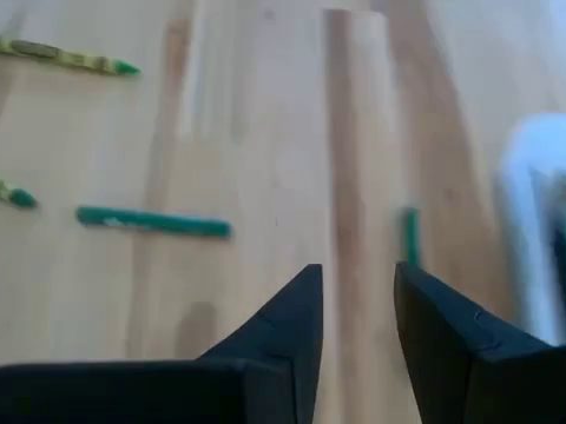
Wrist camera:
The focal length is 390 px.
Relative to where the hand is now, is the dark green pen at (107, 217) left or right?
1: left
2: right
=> 1
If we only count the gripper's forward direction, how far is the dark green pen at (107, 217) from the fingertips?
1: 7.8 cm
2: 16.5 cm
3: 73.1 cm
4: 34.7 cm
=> 1
